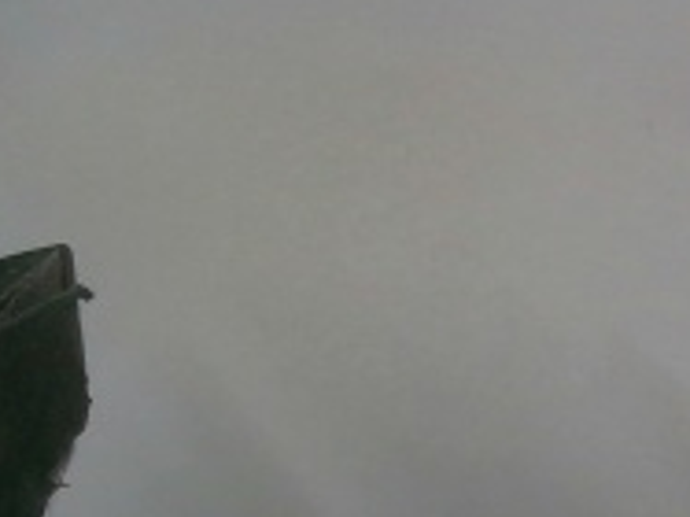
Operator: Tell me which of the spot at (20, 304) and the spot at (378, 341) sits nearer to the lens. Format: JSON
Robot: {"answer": "spot at (20, 304)"}
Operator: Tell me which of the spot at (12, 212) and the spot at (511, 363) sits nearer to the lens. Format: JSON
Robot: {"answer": "spot at (511, 363)"}
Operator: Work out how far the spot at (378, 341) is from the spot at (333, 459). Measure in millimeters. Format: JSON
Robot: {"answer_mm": 31}
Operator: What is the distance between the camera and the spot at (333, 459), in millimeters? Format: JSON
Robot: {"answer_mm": 164}
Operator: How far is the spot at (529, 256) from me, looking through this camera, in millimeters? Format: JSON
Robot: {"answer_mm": 201}
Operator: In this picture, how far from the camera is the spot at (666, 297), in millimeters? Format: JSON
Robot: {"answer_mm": 191}
